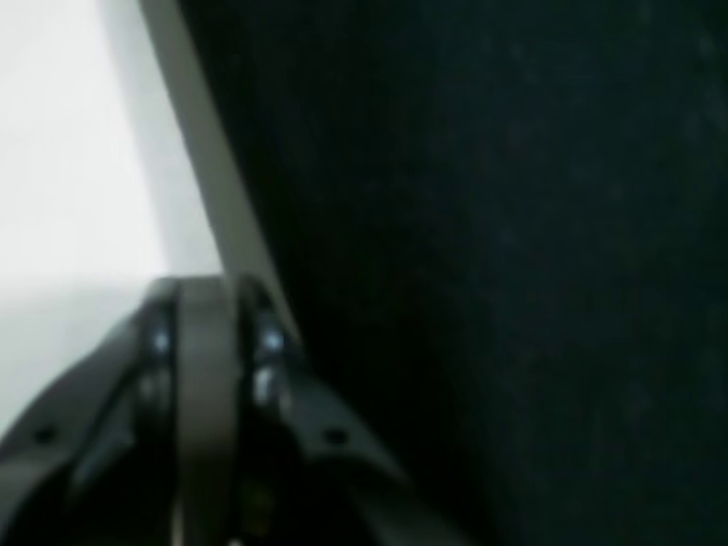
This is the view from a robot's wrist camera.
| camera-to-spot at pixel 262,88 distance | 13 cm |
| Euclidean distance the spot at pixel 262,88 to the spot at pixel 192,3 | 2 cm |
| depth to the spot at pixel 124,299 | 12 cm |
